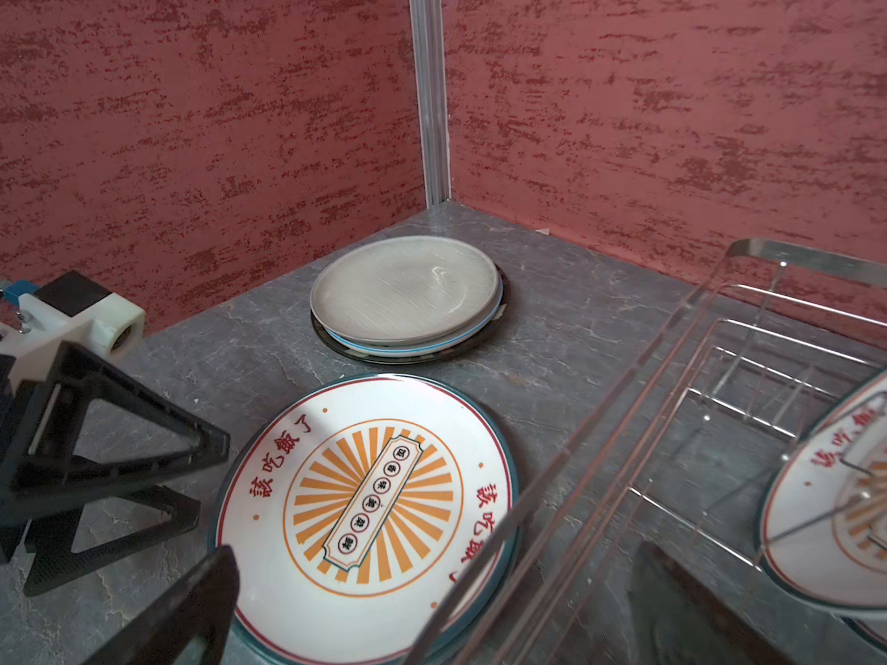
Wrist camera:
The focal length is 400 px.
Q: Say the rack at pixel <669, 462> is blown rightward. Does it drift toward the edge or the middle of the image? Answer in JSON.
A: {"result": "the edge"}
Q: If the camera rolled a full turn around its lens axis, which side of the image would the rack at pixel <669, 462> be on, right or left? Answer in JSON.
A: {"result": "right"}
